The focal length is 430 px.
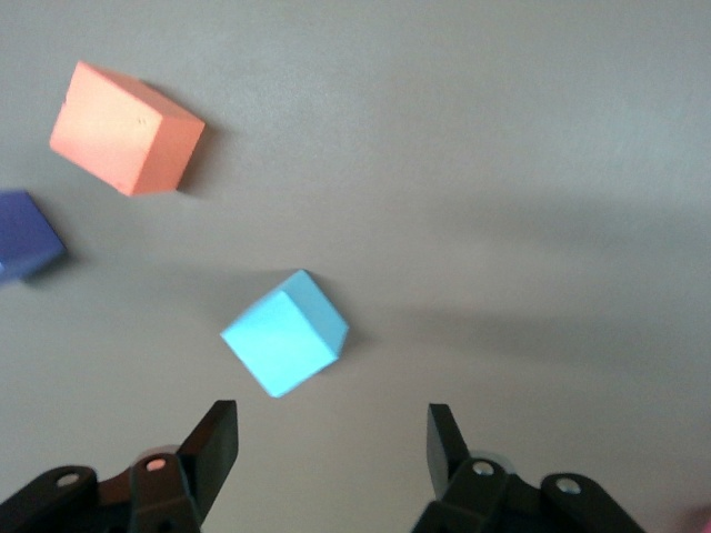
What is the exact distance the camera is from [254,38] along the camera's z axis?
307 mm

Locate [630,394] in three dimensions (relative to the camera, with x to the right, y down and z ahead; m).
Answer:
(0.219, 0.100, 0.345)

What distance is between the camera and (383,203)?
0.327 metres

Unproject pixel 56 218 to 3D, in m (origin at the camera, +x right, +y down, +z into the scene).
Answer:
(-0.255, -0.045, 0.360)

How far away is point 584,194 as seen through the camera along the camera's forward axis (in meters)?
0.310

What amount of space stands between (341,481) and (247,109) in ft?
1.086

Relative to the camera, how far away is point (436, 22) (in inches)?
11.49

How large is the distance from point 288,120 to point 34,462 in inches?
16.69

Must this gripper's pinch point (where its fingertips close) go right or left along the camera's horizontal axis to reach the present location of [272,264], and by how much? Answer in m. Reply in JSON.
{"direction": "left", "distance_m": 0.059}

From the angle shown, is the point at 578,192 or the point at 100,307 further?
the point at 100,307

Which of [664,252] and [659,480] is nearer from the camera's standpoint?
[664,252]

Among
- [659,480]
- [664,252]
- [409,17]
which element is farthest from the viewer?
[659,480]

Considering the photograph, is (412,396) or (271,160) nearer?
(271,160)

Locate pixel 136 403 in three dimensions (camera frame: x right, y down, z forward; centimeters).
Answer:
(-20.8, 12.3, 39.8)

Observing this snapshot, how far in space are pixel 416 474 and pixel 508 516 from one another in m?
0.309

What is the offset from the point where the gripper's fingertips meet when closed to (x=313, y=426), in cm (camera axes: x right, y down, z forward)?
(-3.0, 7.7, 22.0)

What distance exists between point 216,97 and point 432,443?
0.290m

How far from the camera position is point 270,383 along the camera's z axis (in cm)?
31.0

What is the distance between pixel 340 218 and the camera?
333 millimetres

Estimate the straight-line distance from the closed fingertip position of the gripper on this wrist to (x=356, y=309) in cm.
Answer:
19.0

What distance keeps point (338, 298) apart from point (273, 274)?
5.6 cm

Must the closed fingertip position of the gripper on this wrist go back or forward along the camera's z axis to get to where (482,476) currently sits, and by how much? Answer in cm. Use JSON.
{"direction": "back", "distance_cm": 5.6}

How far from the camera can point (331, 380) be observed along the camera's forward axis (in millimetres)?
370

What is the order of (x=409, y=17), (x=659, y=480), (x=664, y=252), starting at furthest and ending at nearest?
(x=659, y=480), (x=664, y=252), (x=409, y=17)

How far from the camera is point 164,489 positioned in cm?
9.9

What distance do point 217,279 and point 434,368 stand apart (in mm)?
195

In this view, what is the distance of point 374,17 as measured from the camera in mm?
295
